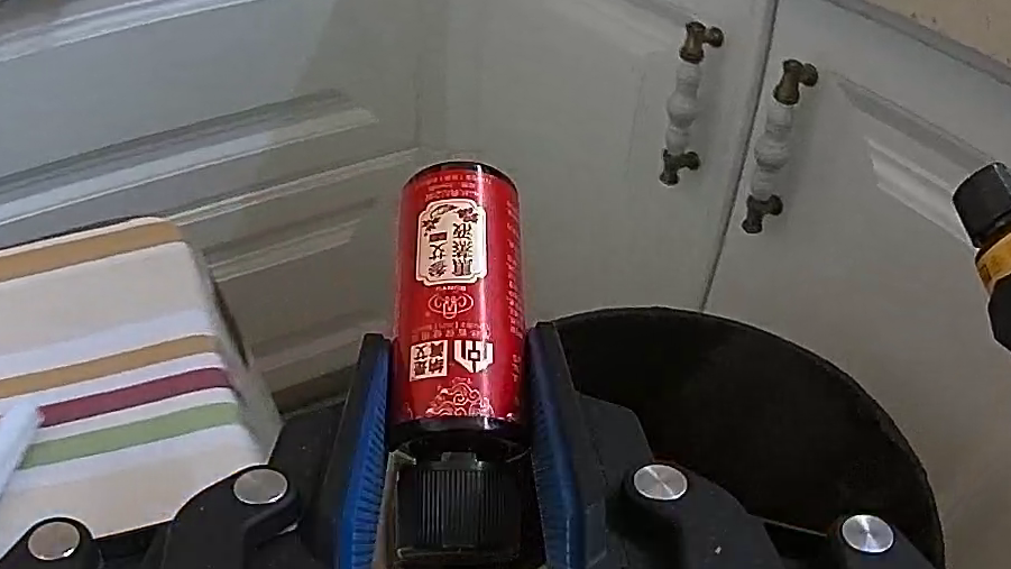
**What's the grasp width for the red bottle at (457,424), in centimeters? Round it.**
~2cm

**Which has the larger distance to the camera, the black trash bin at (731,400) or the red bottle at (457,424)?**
the black trash bin

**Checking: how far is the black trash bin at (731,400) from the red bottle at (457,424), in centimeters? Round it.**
~33cm

